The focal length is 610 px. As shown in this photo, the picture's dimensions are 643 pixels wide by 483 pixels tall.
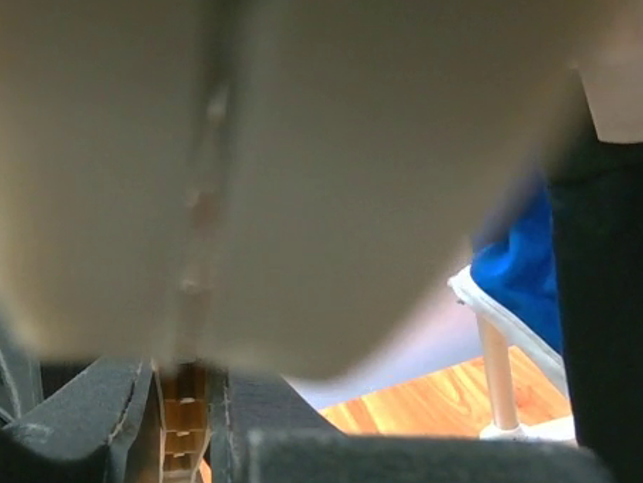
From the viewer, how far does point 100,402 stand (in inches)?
3.20

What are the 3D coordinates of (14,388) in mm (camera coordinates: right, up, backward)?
(-100, -48, -185)

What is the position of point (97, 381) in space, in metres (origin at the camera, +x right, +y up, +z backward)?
(-0.035, -0.022, -0.090)

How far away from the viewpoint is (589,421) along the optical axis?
0.25 metres

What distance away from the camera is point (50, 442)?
2.52 inches

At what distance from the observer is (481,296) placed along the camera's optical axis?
374mm

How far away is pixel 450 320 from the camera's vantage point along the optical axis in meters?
0.86

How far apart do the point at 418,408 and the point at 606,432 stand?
0.55 meters

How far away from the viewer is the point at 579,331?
23.8 cm

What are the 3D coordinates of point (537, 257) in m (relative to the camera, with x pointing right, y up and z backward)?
(0.113, -0.009, -0.351)

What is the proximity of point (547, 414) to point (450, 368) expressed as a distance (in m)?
0.15

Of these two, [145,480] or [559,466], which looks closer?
[559,466]

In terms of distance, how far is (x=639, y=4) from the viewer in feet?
0.57

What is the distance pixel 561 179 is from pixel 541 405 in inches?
23.06

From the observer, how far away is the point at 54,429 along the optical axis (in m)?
0.07

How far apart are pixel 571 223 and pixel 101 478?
19.8cm

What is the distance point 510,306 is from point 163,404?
29.0 centimetres

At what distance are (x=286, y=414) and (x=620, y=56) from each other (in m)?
0.15

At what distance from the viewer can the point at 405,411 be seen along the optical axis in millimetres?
778
